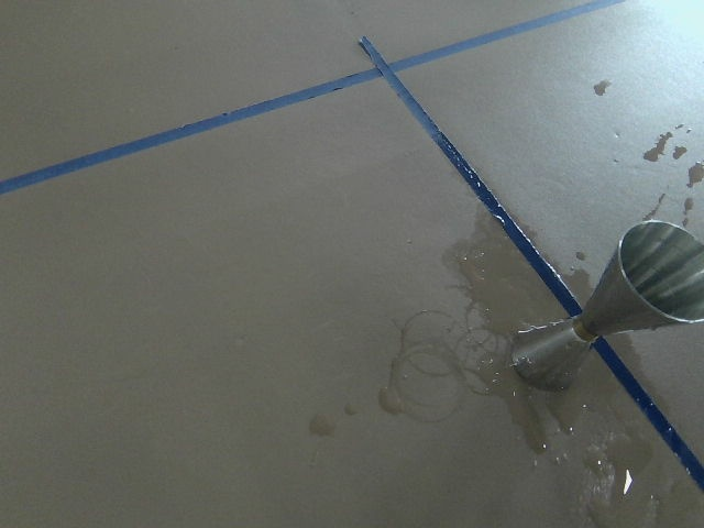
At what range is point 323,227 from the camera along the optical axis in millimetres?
338

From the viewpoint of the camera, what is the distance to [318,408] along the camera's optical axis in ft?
0.926

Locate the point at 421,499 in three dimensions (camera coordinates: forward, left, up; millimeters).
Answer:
(267, -36, -122)

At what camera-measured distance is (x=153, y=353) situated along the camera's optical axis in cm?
28.5

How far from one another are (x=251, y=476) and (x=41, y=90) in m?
0.305

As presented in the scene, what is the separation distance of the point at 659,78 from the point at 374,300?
35.2 cm

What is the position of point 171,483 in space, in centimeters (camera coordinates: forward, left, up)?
(25.6, 9.1, -10.9)

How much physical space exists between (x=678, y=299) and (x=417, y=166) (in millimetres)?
197

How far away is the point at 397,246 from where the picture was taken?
337 millimetres

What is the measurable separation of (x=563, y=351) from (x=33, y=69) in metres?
0.407

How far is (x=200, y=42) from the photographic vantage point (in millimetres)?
405

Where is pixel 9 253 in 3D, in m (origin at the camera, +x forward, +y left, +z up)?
(0.302, 0.203, 0.008)

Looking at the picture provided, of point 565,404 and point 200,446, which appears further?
point 565,404

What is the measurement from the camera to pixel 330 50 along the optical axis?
1.374 ft

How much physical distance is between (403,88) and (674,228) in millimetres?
245

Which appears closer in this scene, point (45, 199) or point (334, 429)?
point (334, 429)

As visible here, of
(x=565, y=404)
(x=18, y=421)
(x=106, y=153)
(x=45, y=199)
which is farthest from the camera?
(x=106, y=153)

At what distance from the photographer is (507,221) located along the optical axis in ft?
1.175

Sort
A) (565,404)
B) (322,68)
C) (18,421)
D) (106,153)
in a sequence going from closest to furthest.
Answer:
(18,421)
(565,404)
(106,153)
(322,68)

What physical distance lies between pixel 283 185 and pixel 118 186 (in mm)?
106

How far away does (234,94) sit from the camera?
1.258 feet

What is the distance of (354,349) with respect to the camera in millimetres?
301
